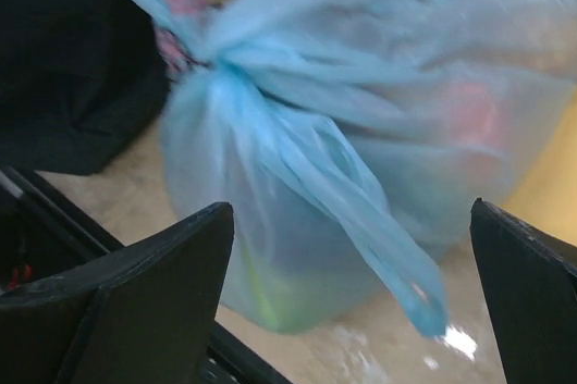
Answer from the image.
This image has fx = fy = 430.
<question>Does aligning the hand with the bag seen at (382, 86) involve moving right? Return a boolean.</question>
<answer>True</answer>
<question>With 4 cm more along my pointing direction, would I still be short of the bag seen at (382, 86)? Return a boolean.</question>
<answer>True</answer>
